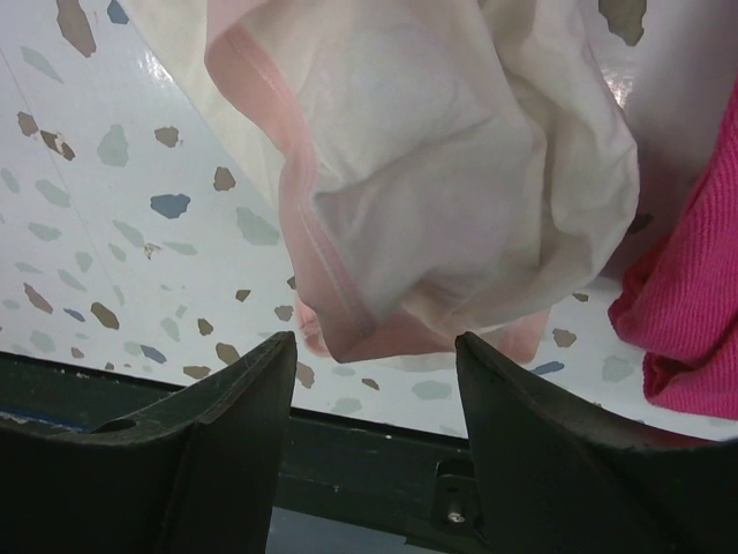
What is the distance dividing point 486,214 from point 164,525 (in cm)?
9.6

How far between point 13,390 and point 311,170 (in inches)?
13.08

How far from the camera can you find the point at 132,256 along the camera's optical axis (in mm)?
207

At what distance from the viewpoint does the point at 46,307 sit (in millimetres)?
247

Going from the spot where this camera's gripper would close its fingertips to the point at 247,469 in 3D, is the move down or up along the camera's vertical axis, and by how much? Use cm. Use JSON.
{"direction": "down", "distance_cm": 2.1}

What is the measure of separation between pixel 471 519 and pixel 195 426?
0.249m

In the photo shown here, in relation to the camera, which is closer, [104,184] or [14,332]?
[104,184]

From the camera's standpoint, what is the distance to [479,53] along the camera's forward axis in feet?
0.333

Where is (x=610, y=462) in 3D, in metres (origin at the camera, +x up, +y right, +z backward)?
(-0.020, 0.027, -0.051)

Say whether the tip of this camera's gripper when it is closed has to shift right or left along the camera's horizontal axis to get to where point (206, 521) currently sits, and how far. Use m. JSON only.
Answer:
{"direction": "left", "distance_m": 0.027}

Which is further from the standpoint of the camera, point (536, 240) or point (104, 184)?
point (104, 184)

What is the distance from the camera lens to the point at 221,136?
0.159 metres

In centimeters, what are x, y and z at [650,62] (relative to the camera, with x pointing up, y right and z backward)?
(5.8, 7.2, -11.9)

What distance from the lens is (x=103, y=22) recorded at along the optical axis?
143 millimetres

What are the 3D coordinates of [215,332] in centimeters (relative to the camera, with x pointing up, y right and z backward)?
(-2.5, -8.2, -22.8)

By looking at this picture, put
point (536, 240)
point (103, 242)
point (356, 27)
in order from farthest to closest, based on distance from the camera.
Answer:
point (103, 242), point (536, 240), point (356, 27)

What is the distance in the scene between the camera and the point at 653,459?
44 mm

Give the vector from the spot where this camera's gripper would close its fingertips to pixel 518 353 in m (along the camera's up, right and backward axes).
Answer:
(-0.010, 0.057, -0.030)

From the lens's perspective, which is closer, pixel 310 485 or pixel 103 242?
pixel 103 242

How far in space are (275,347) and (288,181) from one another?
4.4cm

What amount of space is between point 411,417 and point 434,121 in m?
0.176

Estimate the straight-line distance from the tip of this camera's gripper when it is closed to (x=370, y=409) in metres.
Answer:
0.103

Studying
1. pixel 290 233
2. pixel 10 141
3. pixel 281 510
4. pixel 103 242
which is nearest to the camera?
pixel 290 233

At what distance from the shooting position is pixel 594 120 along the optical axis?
0.108 m

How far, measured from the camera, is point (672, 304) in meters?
0.118

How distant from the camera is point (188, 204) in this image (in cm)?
18.1

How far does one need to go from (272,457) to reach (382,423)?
137 millimetres
